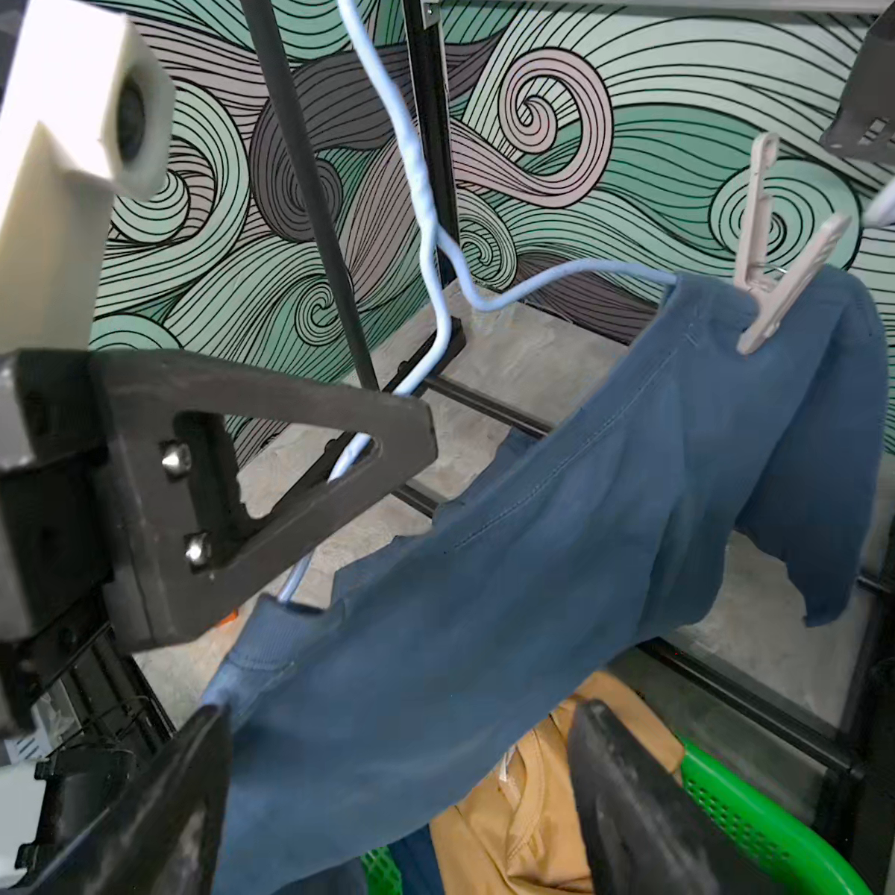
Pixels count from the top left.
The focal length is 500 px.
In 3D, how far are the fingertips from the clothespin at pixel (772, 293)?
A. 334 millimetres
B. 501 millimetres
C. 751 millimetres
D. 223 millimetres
D
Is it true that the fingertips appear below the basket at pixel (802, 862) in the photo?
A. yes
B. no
B
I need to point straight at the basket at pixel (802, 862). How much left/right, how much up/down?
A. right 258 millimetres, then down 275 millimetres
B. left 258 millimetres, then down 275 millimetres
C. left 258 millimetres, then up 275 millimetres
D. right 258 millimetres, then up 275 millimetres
A
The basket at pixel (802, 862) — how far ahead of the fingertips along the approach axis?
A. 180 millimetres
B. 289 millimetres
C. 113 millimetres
C
